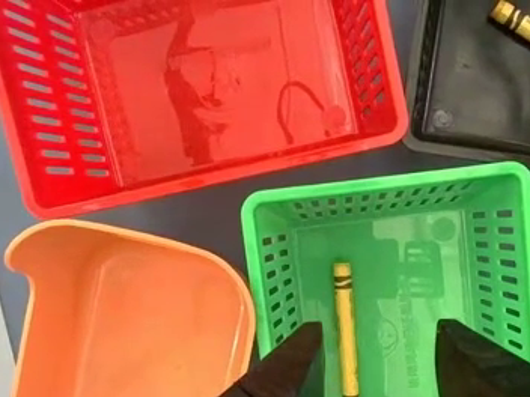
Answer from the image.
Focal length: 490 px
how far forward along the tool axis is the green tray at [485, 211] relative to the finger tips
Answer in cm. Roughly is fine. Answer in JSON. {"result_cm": 12}
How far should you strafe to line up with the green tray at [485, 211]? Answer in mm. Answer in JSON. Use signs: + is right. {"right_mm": 58}
